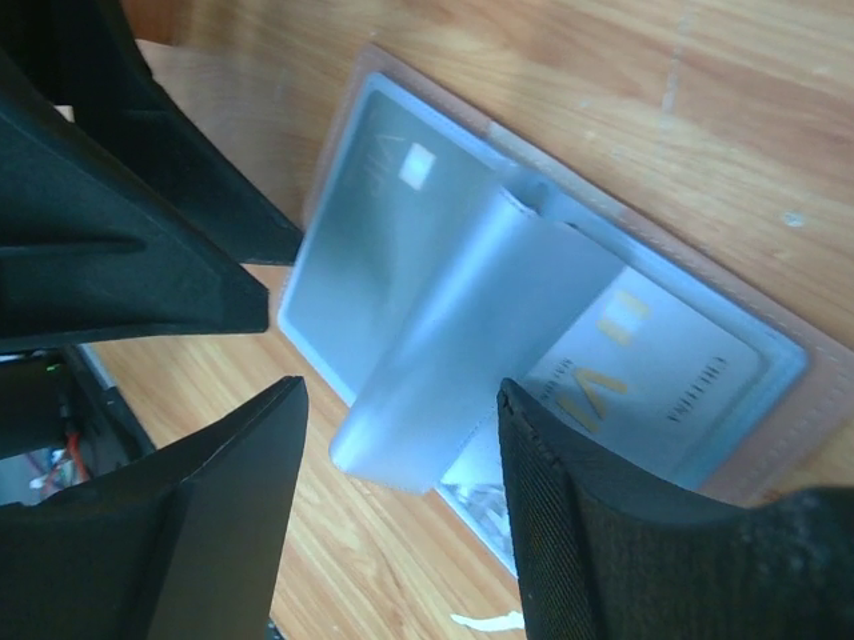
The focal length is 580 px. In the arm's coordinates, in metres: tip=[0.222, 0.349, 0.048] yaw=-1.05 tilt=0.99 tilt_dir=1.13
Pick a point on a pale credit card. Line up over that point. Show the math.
Pale credit card: at (642, 376)
Where the gripper would land: (398, 391)
Offset right in the picture ≈ 0.055 m
Offset up in the picture ≈ 0.009 m
Picture right, in the arm's axes = (cos(yaw), sin(yaw)) = (cos(-1.05), sin(-1.05)) = (0.498, -0.867)
Picture up, in the arm's axes = (-sin(yaw), cos(yaw)) = (0.867, 0.498)
Move = offset right * picture right + offset up * picture up = 0.055 * (0.498, -0.867) + 0.009 * (0.867, 0.498) = (0.035, -0.043) m
Target = tip + move = (0.222, 0.349) + (0.035, -0.043) = (0.257, 0.306) m
Length of the move = sqrt(0.035^2 + (-0.043)^2) = 0.055 m
Already lined up (within 0.02 m)? 0.055 >= 0.02, so no
